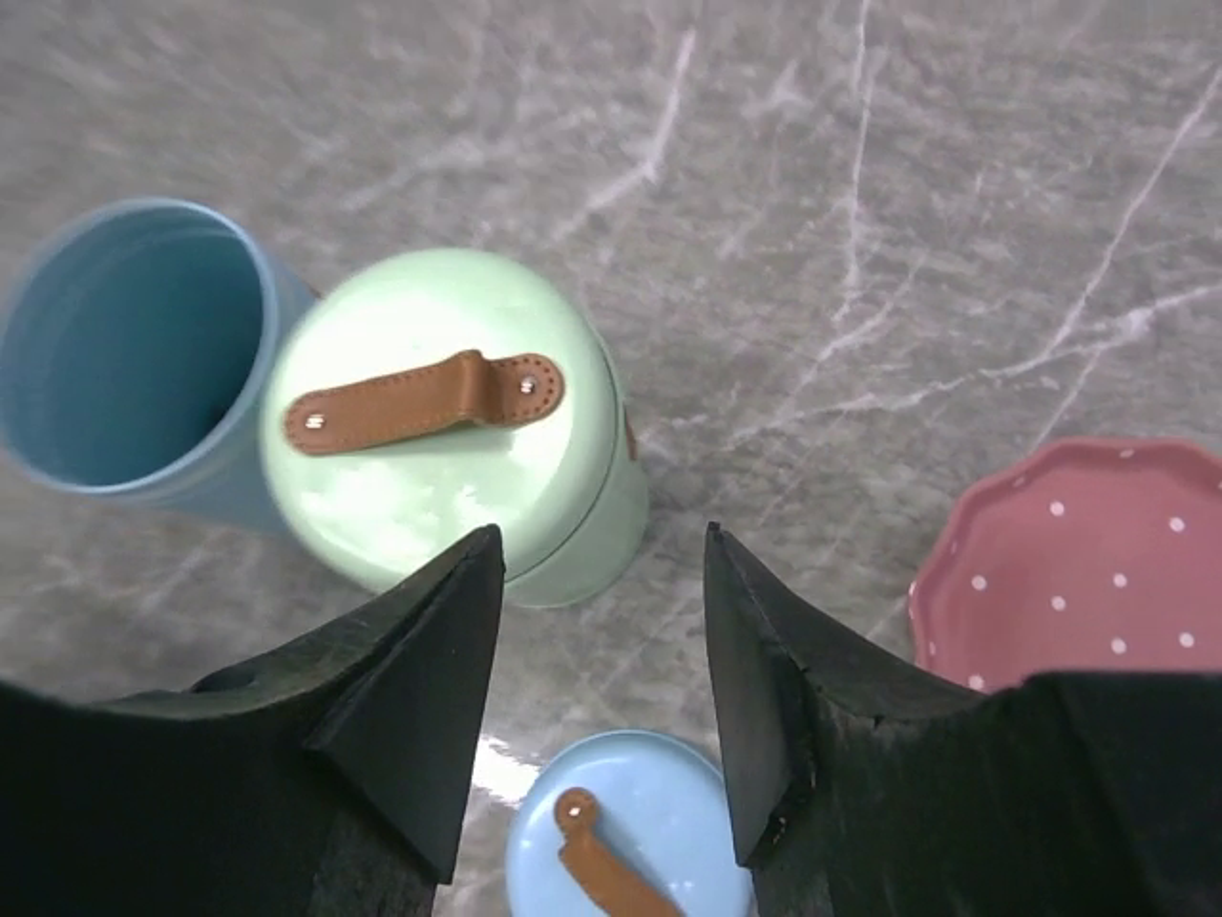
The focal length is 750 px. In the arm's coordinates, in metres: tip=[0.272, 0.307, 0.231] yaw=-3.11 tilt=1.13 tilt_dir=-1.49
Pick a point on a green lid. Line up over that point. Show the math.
Green lid: at (379, 511)
Spot straight below the gripper: (674, 605)
Error right in the image: about -0.071 m
Error up in the image: about 0.017 m
Image right, in the arm's axes = (cos(yaw), sin(yaw)) = (cos(-3.11), sin(-3.11)) = (-1.000, -0.032)
Image up, in the arm's axes = (-sin(yaw), cos(yaw)) = (0.032, -1.000)
Move = error right * image right + error up * image up = -0.071 * (-1.000, -0.032) + 0.017 * (0.032, -1.000) = (0.072, -0.015) m
Goal = tip + move = (0.272, 0.307) + (0.072, -0.015) = (0.344, 0.292) m
Length of the move = sqrt(0.072^2 + (-0.015)^2) = 0.074 m
Lined up before moving (within 0.02 m)? 0.074 >= 0.02, so no
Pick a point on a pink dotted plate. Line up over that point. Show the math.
Pink dotted plate: at (1079, 558)
Spot straight below the gripper: (674, 605)
Error right in the image: about 0.187 m
Error up in the image: about 0.019 m
Image right, in the arm's axes = (cos(yaw), sin(yaw)) = (cos(-3.11), sin(-3.11)) = (-1.000, -0.032)
Image up, in the arm's axes = (-sin(yaw), cos(yaw)) = (0.032, -1.000)
Move = error right * image right + error up * image up = 0.187 * (-1.000, -0.032) + 0.019 * (0.032, -1.000) = (-0.186, -0.025) m
Goal = tip + move = (0.272, 0.307) + (-0.186, -0.025) = (0.086, 0.282) m
Length of the move = sqrt((-0.186)^2 + (-0.025)^2) = 0.188 m
Lined up before moving (within 0.02 m)? 0.188 >= 0.02, so no
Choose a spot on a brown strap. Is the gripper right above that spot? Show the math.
Brown strap: at (461, 390)
Spot straight below the gripper: (674, 605)
Error right in the image: about -0.044 m
Error up in the image: about 0.047 m
Image right, in the arm's axes = (cos(yaw), sin(yaw)) = (cos(-3.11), sin(-3.11)) = (-1.000, -0.032)
Image up, in the arm's axes = (-sin(yaw), cos(yaw)) = (0.032, -1.000)
Move = error right * image right + error up * image up = -0.044 * (-1.000, -0.032) + 0.047 * (0.032, -1.000) = (0.046, -0.046) m
Goal = tip + move = (0.272, 0.307) + (0.046, -0.046) = (0.318, 0.261) m
Length of the move = sqrt(0.046^2 + (-0.046)^2) = 0.065 m
Lined up (within 0.02 m)? 0.065 >= 0.02, so no
